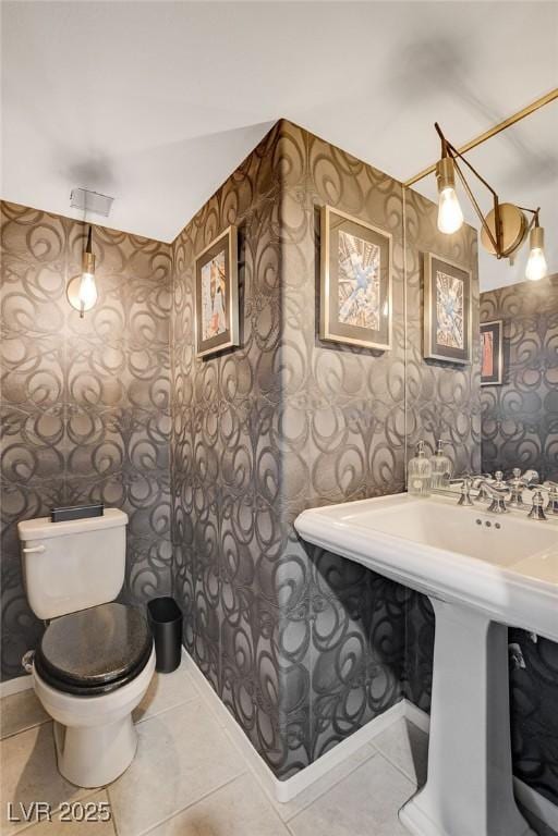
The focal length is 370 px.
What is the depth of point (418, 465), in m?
1.45
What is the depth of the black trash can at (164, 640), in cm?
185.3
